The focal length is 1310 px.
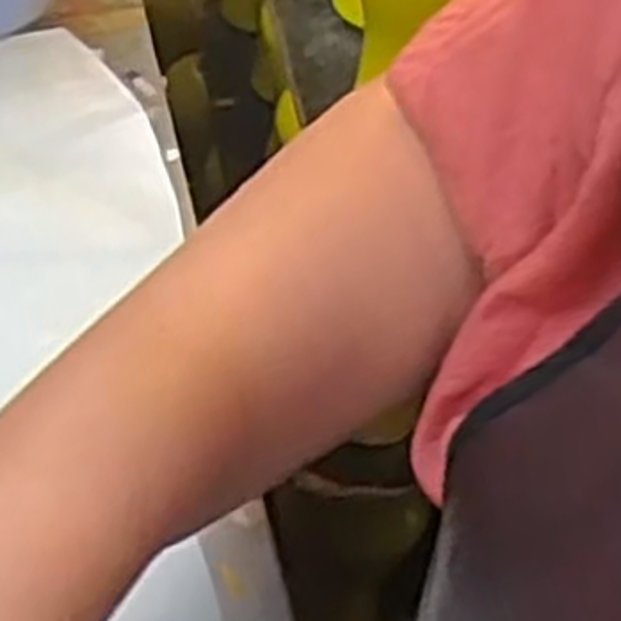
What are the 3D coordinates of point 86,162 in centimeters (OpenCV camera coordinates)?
(-10.1, -6.6, 57.9)

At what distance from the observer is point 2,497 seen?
28.3 centimetres

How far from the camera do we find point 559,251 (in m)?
0.321

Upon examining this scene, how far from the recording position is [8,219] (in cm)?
54.8

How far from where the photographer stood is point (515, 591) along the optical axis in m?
0.282

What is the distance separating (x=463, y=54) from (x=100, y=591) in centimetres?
18.0

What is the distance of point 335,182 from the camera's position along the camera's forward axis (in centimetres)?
37.5

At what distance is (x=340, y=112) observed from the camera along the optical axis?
41.5 centimetres

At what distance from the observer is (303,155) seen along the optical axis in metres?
0.394

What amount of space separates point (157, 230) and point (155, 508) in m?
0.273

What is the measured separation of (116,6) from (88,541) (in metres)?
0.454

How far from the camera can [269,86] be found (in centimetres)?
115.8

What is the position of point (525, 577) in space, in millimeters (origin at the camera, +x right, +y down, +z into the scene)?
(44, 54, 281)

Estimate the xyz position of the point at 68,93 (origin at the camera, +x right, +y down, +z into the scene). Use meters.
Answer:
(-0.116, -0.104, 0.614)

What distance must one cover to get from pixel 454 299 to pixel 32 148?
0.278m

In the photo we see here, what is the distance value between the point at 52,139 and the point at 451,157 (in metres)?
0.275

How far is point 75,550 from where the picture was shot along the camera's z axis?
0.272 meters
